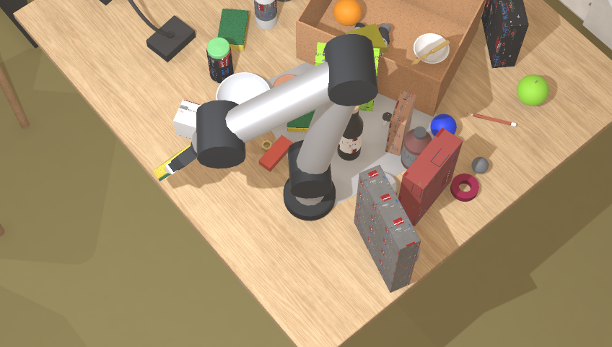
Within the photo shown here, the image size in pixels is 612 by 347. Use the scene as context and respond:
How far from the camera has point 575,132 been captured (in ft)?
8.640

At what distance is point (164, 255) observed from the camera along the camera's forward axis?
313.4cm

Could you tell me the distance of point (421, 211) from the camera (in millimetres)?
2466

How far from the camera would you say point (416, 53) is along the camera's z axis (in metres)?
2.716

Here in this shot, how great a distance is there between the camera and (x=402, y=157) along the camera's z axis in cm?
256.8

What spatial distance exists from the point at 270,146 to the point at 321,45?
0.293m

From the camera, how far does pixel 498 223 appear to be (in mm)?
3184

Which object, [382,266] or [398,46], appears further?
[398,46]

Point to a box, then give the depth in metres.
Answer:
[504, 30], 2.562 metres

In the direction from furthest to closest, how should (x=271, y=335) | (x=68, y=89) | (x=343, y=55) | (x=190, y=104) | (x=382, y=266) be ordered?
(x=68, y=89) → (x=271, y=335) → (x=190, y=104) → (x=382, y=266) → (x=343, y=55)

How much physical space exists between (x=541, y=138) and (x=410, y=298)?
0.710 m

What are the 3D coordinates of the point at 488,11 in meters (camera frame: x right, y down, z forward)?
(0.484, -0.427, 2.698)

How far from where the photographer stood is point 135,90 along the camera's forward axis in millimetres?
2686

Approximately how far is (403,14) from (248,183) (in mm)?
656

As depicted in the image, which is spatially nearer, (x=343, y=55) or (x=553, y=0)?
(x=343, y=55)

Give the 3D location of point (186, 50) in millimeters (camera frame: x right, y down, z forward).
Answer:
(-321, -331, 2742)

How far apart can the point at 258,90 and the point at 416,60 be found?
425mm

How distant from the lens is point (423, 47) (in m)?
2.739
